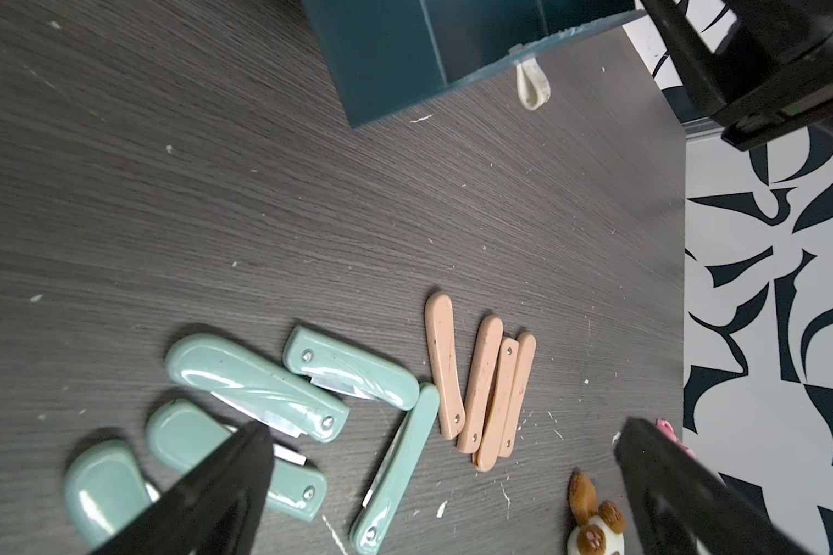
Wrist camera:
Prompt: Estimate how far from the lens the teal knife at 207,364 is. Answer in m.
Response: 0.170 m or so.

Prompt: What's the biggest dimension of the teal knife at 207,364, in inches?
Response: I'd say 3.8 in.

